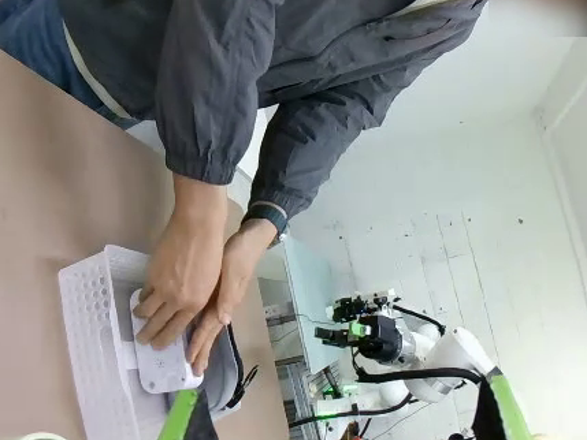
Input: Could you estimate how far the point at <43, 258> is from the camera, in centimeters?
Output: 47.4 centimeters
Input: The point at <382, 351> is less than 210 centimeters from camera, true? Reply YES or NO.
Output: YES
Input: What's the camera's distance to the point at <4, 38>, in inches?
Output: 24.4 inches
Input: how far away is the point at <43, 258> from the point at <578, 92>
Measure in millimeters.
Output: 3188 millimeters
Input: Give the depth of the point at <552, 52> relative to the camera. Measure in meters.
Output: 2.738 meters
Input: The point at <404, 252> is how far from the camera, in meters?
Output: 3.641 meters
